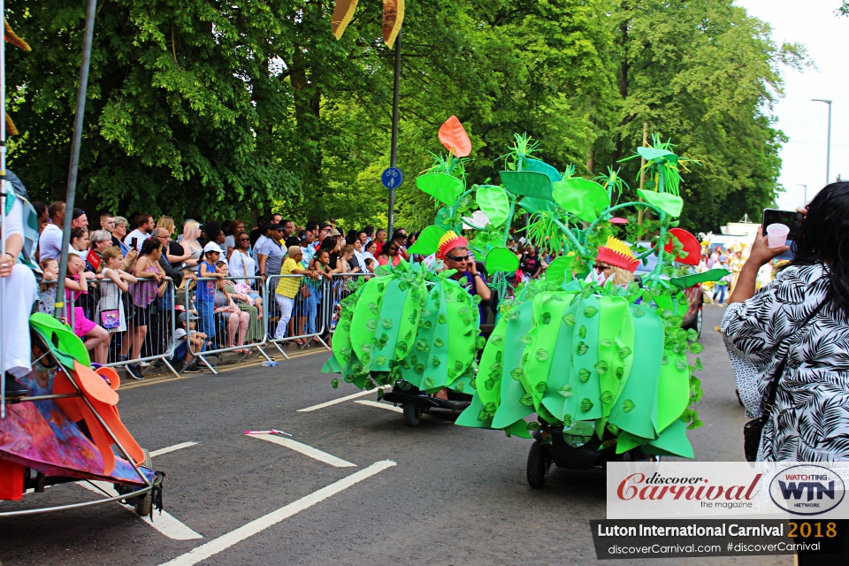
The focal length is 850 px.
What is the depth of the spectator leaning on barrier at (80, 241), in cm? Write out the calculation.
Opposite edges: (85, 228), (83, 259)
Real span ~ 35.4 cm
Apparent span = sqrt((85 - 83)**2 + (259 - 228)**2) = 31 px
Depth = focal length * real span / apparent span = 850 * 35.4 / 31 = 970.6 cm
